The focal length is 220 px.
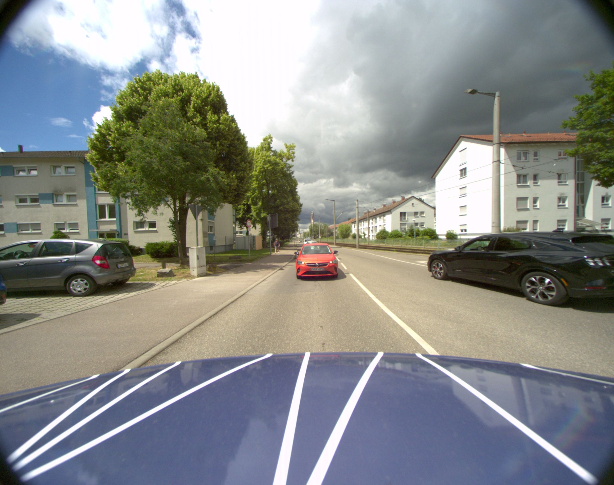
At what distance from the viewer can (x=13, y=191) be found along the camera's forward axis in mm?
20018

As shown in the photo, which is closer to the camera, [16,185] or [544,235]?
[16,185]

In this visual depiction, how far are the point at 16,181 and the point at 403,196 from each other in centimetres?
6477

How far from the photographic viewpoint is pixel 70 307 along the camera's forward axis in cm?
555

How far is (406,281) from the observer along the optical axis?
320 inches

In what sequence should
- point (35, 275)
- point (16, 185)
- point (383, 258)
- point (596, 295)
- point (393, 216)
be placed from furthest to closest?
point (393, 216) → point (16, 185) → point (383, 258) → point (35, 275) → point (596, 295)

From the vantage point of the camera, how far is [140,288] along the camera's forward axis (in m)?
7.54

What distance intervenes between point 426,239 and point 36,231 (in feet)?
146

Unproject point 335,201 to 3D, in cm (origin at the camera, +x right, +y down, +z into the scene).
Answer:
(560, -911, 4499)

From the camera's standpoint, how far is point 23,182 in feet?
65.7

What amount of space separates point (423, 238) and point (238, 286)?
31316mm

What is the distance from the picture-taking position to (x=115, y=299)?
6172 mm

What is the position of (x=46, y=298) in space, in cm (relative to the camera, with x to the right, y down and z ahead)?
(-748, 154, 617)

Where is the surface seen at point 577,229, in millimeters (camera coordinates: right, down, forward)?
(33495, -1895, 26843)

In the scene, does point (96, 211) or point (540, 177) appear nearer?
point (96, 211)

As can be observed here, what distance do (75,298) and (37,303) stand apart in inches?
36.8

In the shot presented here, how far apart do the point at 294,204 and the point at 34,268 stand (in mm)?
27260

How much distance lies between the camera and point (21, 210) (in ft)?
65.9

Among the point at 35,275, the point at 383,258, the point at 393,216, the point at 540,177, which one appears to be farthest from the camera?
the point at 393,216

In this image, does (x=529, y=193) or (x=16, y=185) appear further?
(x=529, y=193)

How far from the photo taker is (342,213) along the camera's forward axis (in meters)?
45.3

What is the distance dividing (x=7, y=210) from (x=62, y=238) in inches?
336

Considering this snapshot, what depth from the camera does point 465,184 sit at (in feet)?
102
